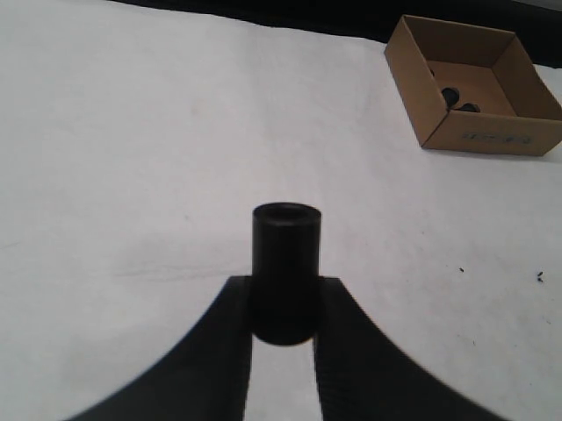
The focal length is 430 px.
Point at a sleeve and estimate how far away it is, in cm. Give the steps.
Pixel: (286, 255)
Opposite edges: (252, 274), (318, 274)
Size in pixels = 318 - 252 = 66 px
Real size ~ 1.7 cm
Distance = focal length * real size / size in pixels = 430 * 1.7 / 66 = 11.1 cm
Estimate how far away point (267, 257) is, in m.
0.110
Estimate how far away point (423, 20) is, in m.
0.473
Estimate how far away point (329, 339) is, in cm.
9.2
